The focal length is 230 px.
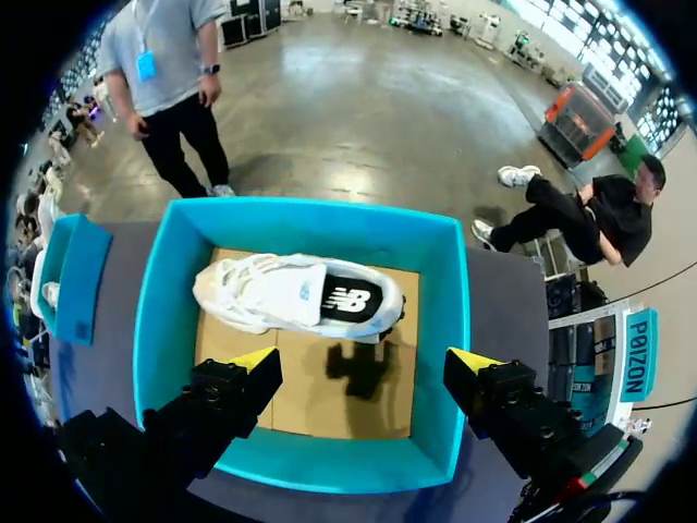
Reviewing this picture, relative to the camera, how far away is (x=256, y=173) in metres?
1.32

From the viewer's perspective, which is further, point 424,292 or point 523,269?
point 523,269

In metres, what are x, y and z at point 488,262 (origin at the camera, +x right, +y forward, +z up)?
(0.241, 0.397, 0.011)

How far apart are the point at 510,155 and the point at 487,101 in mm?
1229

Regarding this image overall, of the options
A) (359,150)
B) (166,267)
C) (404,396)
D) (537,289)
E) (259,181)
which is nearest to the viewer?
(166,267)

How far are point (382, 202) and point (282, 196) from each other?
2.002ft

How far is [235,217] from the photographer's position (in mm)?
253

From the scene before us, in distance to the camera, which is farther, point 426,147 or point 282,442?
point 426,147

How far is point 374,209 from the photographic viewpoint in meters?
0.24

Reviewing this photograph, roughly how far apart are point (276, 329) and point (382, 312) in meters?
0.18

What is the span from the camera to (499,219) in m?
1.43

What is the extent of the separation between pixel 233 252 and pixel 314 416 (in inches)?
11.42

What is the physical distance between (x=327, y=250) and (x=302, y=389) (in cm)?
20.7

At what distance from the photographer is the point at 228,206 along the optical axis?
0.757 ft

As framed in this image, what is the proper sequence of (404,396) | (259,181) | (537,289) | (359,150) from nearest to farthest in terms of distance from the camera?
(404,396)
(537,289)
(259,181)
(359,150)

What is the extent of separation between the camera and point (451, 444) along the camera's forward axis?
0.17 m

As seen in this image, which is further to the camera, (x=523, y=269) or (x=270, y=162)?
(x=270, y=162)

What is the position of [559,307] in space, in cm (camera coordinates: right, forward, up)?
(117.9, 99.5, -24.1)

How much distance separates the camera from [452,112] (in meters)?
1.87

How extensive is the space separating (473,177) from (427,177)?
419 millimetres

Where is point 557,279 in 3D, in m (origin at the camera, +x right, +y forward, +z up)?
(1.226, 1.072, -0.074)

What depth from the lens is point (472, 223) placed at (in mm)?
1377

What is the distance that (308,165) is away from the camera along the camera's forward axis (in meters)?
1.38
